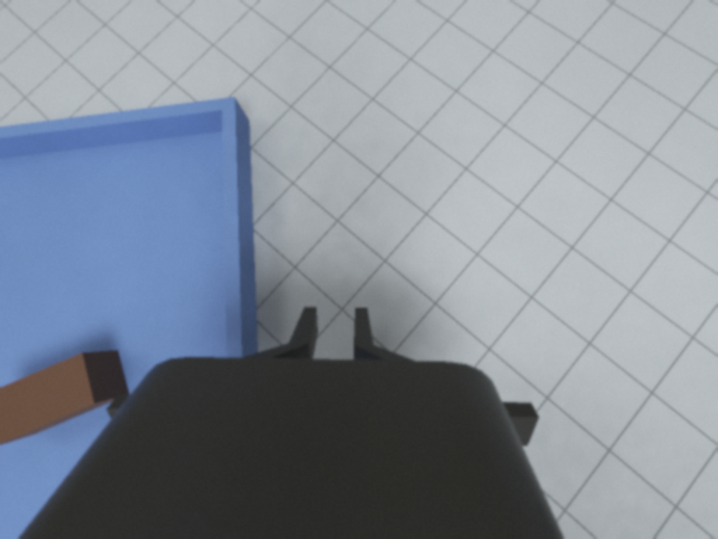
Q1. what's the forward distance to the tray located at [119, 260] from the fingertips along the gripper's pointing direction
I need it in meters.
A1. Roughly 0.048 meters.

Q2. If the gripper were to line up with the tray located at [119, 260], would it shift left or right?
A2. Left.

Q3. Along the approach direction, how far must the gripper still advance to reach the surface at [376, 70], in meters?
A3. Roughly 0.116 meters.

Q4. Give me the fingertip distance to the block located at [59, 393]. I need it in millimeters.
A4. Roughly 131 millimeters.

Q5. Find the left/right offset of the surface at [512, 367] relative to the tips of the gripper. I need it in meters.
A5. Right: 0.085 meters.

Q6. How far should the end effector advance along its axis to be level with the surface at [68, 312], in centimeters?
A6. Roughly 3.1 centimeters.

